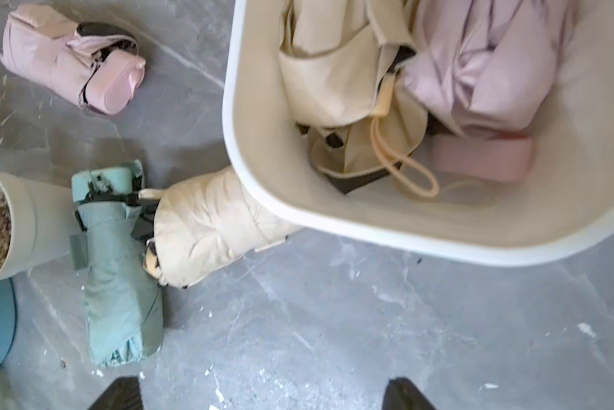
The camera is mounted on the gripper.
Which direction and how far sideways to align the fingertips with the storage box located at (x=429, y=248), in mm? Right by 66mm.
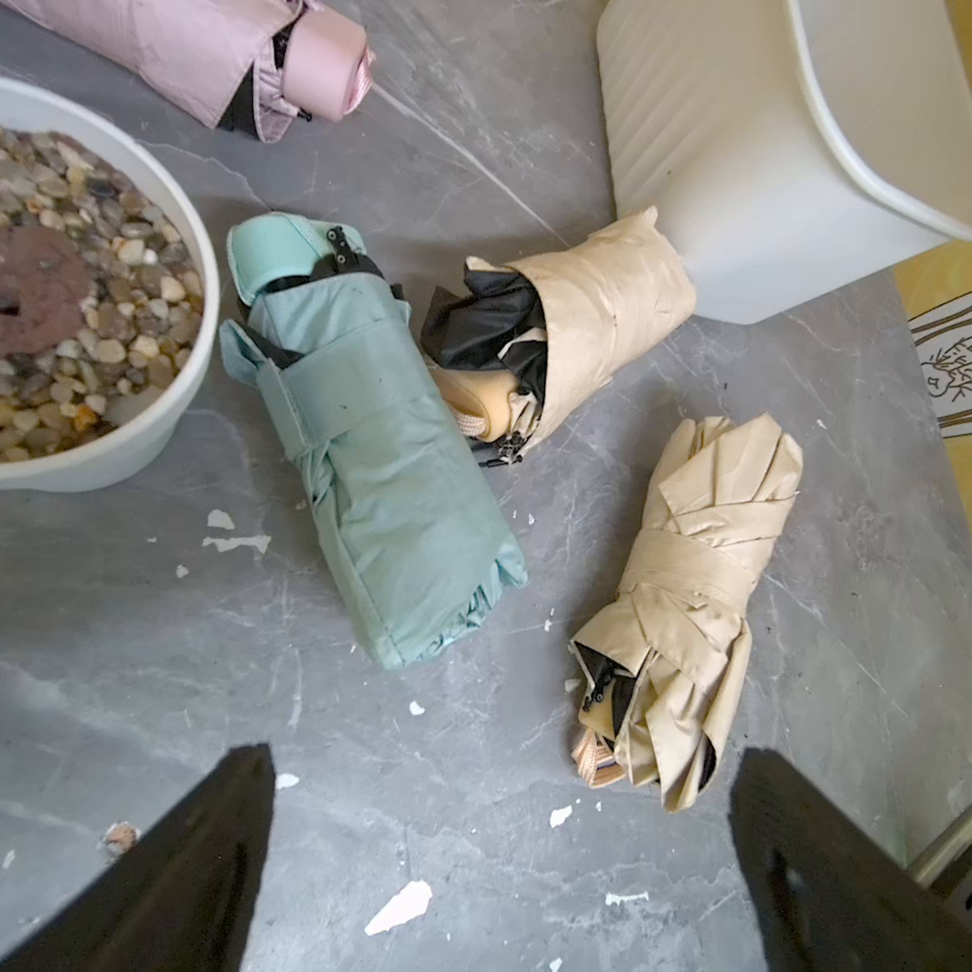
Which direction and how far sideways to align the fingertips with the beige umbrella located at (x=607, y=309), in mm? Right by 52mm.
